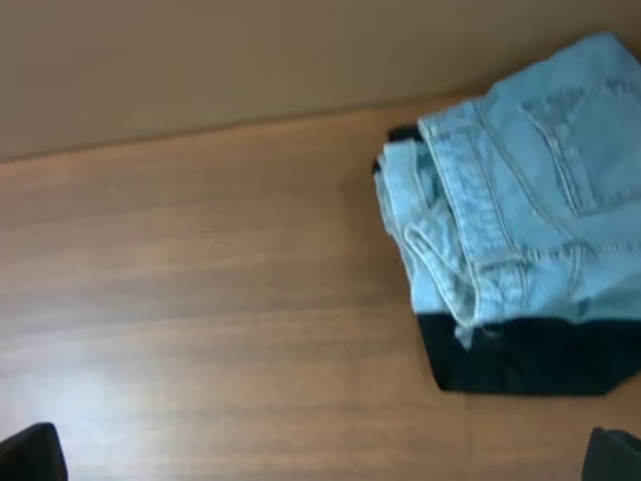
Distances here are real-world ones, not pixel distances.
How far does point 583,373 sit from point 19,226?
635 mm

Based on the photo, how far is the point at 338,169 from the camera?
0.602 metres

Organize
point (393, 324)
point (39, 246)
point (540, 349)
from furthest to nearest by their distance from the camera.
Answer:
point (39, 246) → point (393, 324) → point (540, 349)

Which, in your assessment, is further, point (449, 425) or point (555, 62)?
point (555, 62)

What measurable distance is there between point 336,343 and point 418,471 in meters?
0.138

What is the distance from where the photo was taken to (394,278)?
54.1cm

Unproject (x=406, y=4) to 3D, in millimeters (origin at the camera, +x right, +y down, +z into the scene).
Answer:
(77, -210, 484)

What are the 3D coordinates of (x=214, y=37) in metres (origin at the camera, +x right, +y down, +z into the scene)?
(-0.098, -0.189, 0.511)

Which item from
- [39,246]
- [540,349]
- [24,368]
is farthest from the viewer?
[39,246]

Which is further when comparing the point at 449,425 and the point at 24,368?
the point at 24,368

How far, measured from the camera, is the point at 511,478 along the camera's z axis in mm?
450

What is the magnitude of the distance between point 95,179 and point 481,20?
468 mm

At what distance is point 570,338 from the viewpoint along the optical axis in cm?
45.9

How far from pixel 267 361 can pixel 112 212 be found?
265mm

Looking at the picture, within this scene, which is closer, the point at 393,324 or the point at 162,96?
the point at 393,324

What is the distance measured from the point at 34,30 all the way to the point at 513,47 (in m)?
0.454

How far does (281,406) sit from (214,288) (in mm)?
145

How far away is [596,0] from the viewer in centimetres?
49.0

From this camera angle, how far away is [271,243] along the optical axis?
582 millimetres

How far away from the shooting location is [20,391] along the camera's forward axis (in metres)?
0.571

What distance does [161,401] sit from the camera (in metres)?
0.537

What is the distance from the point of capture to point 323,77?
0.573m

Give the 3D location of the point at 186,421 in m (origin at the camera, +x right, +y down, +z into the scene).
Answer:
(-0.130, 0.176, 0.525)
